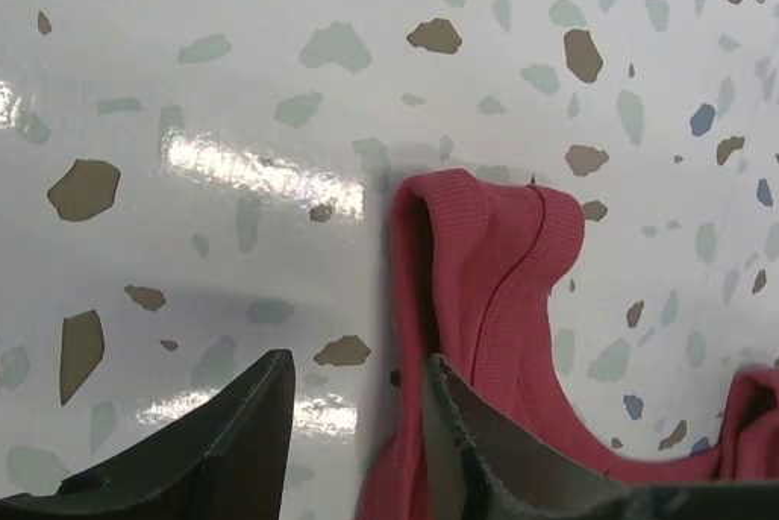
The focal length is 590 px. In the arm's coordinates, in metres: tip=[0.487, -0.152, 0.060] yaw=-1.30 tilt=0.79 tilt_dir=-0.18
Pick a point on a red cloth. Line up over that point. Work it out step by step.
Red cloth: pixel (481, 250)
Spot straight below the gripper: (304, 325)
Error right in the picture ~ 0.053 m
Error up in the picture ~ 0.024 m
Picture right, in the arm's axes = (cos(yaw), sin(yaw)) = (cos(-1.30), sin(-1.30)) = (0.267, -0.964)
Picture up, in the arm's axes = (-sin(yaw), cos(yaw)) = (0.964, 0.267)
Move = error right * picture right + error up * picture up = 0.053 * (0.267, -0.964) + 0.024 * (0.964, 0.267) = (0.037, -0.045) m
New position = tip + move = (0.487, -0.152) + (0.037, -0.045) = (0.524, -0.197) m
Length of the move = sqrt(0.037**2 + (-0.045)**2) = 0.058 m
Lined up before the move (within 0.02 m)? 0.058 >= 0.02, so no
